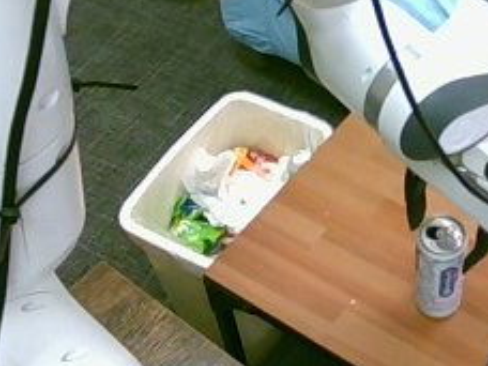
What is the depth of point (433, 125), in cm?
66.9
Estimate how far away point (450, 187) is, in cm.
86.0
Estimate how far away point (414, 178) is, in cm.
91.5
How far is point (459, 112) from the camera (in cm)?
67.0
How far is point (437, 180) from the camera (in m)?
0.872
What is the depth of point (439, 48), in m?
0.683
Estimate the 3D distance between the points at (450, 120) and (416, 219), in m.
0.303
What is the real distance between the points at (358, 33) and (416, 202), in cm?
28.2
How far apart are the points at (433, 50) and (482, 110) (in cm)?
6.3
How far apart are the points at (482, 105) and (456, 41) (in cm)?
5.6
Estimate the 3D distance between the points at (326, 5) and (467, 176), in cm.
36.3
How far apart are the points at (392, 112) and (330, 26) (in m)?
0.095
